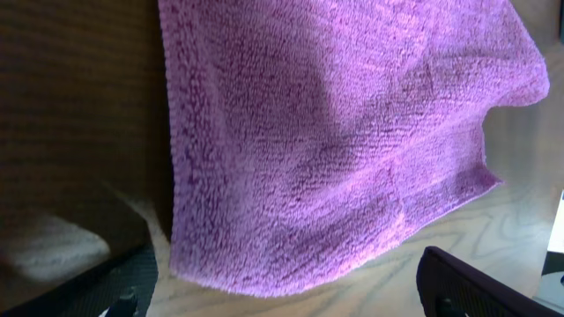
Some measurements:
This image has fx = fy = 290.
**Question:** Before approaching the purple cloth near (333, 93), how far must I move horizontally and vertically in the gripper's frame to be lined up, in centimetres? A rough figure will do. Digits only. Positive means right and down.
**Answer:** [2, -4]

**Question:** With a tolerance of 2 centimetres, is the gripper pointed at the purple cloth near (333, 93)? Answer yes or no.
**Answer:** No.

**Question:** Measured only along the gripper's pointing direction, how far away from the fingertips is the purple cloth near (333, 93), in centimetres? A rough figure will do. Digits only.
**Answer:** 6

